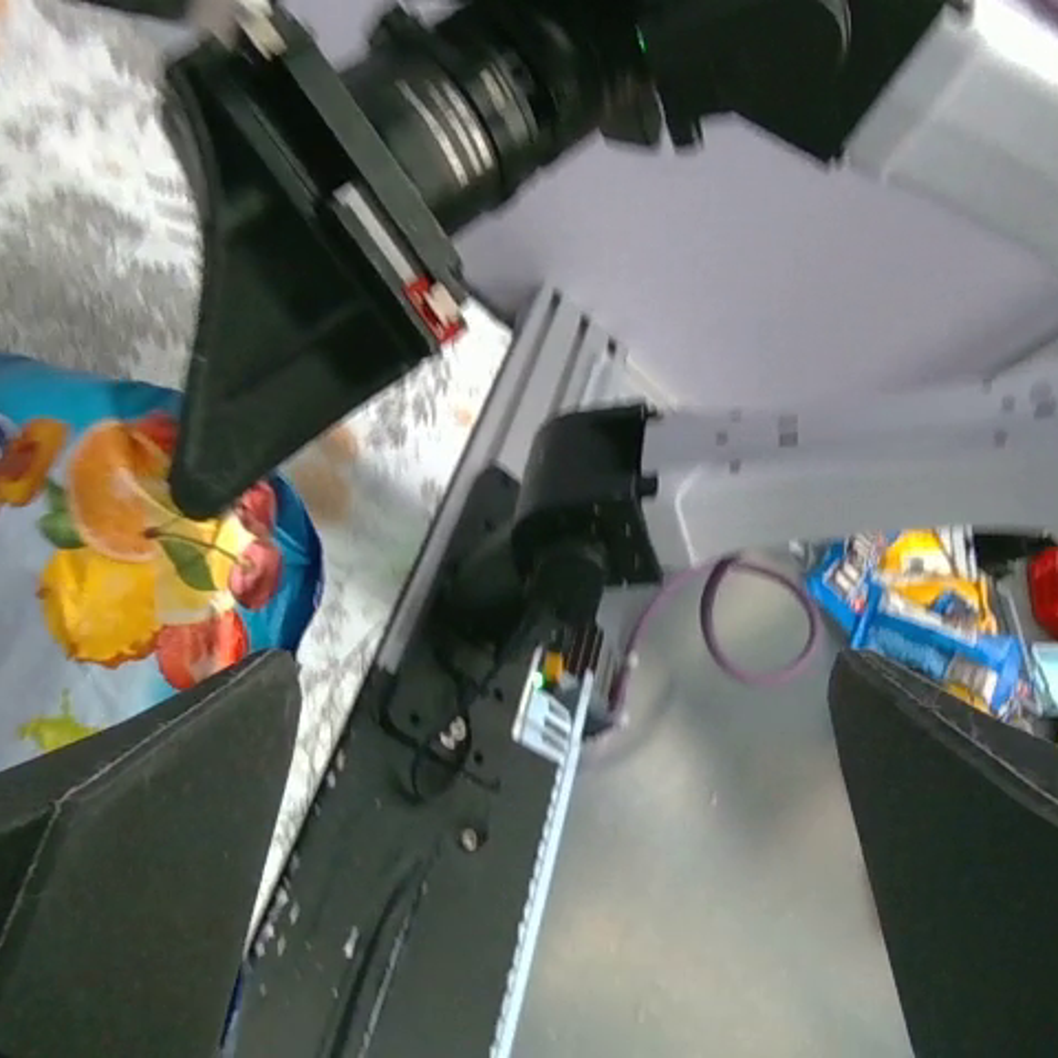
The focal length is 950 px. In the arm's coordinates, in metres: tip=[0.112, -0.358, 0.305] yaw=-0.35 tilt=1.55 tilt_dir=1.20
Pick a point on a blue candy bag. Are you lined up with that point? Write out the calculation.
Blue candy bag: pixel (54, 605)
Spot straight below the gripper: (43, 997)
Gap right in the image: about -0.055 m
Gap up in the image: about 0.072 m
Image right, in the arm's axes = (cos(yaw), sin(yaw)) = (cos(-0.35), sin(-0.35)) = (0.939, -0.343)
Image up, in the arm's axes = (-sin(yaw), cos(yaw)) = (0.343, 0.939)
Move = gap right * image right + gap up * image up = -0.055 * (0.939, -0.343) + 0.072 * (0.343, 0.939) = (-0.027, 0.086) m
Goal = tip + move = (0.112, -0.358) + (-0.027, 0.086) = (0.085, -0.272) m
Length of the move = sqrt((-0.027)^2 + 0.086^2) = 0.090 m
Lined up (within 0.02 m)? 0.090 >= 0.02, so no
